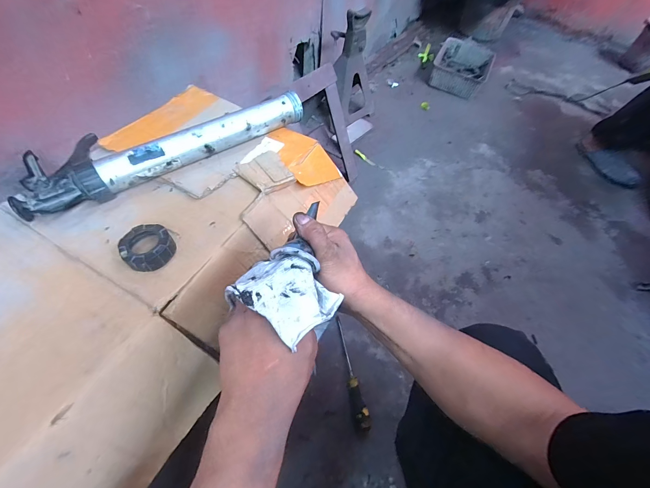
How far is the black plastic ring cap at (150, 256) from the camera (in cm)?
41.1
